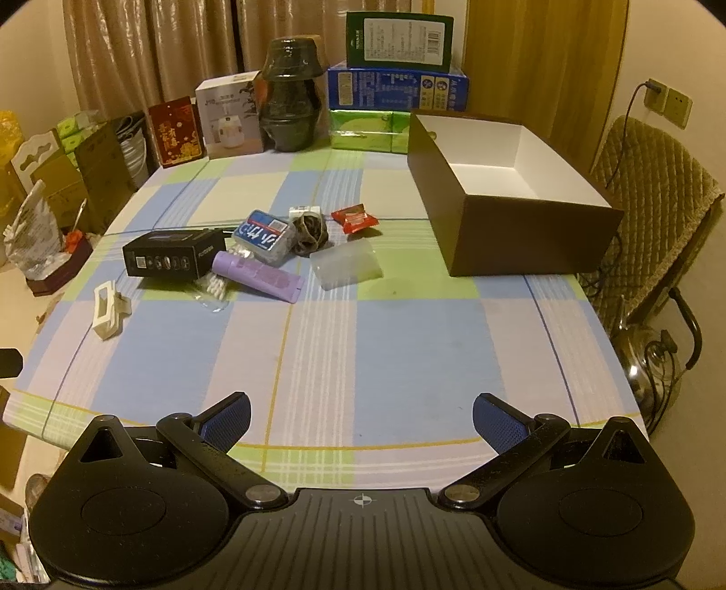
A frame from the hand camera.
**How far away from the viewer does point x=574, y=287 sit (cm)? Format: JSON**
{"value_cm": 40.9}

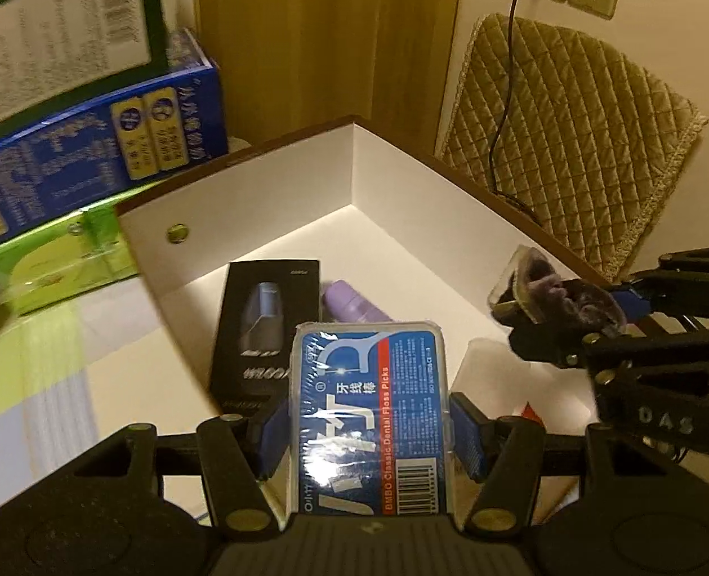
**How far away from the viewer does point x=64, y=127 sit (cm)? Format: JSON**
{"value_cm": 26.5}

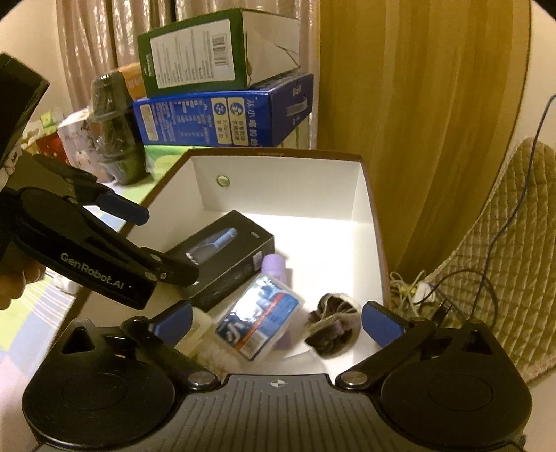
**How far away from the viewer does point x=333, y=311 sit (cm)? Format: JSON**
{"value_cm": 23.9}

